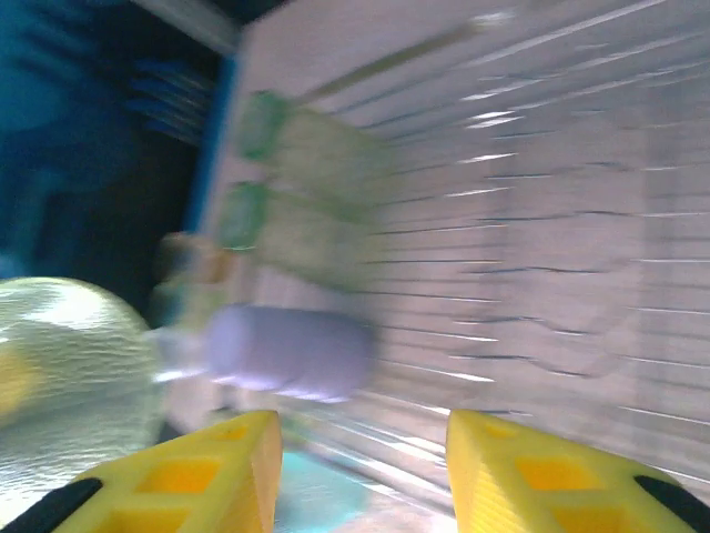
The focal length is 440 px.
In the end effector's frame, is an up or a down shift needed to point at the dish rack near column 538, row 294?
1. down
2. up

1

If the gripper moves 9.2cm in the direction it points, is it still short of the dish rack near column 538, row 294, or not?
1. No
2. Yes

2

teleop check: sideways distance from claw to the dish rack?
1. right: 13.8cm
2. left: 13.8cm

1

